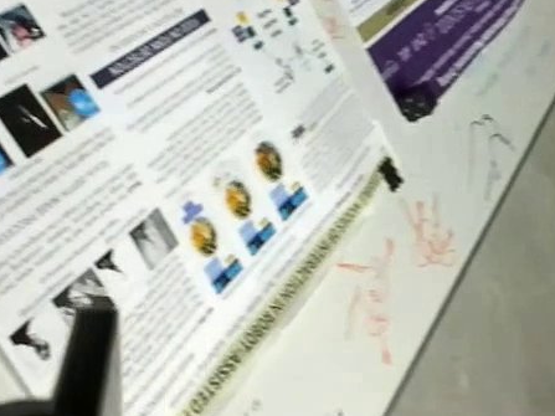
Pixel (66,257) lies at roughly 1.120 m from the camera.
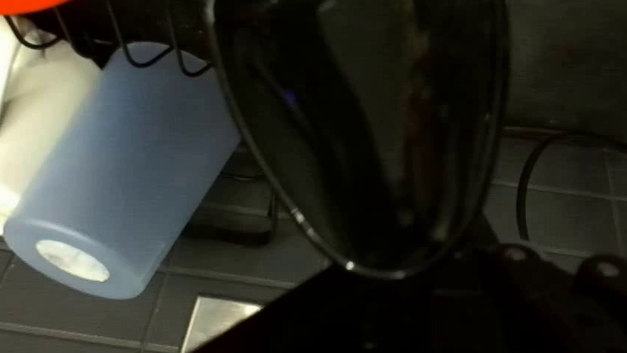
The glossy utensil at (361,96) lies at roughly 0.097 m from the camera.
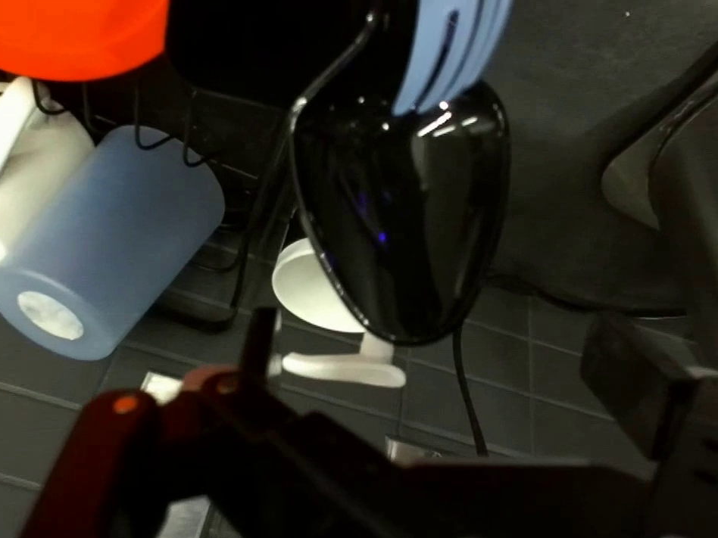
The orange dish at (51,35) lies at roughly 0.239 m from the camera.
